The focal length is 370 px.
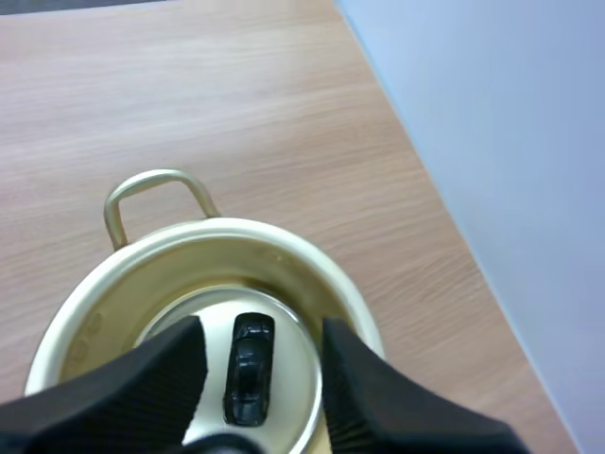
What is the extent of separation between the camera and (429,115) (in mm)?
306

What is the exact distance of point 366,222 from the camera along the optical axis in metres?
0.295

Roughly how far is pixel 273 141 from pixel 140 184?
113mm

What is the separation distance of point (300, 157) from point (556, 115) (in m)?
0.181

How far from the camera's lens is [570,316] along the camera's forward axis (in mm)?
226

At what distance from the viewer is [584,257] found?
0.677 feet

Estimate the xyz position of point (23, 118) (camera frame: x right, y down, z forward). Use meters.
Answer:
(-0.223, -0.089, 0.288)

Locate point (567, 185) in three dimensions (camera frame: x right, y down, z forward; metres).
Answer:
(0.148, -0.025, 0.204)

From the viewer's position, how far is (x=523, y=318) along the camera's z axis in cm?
26.5

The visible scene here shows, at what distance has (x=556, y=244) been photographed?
0.727ft

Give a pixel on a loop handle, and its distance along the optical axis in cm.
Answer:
[156, 193], 28.0 cm

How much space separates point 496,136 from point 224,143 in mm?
205

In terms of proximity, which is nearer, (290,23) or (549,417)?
(549,417)

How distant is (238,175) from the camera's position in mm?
296

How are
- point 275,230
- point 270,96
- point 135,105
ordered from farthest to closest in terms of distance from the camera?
point 270,96 → point 135,105 → point 275,230

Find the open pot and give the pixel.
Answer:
(124, 294)

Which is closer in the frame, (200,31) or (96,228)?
(96,228)

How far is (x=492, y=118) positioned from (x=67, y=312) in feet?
0.900

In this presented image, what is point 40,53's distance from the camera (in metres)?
0.315
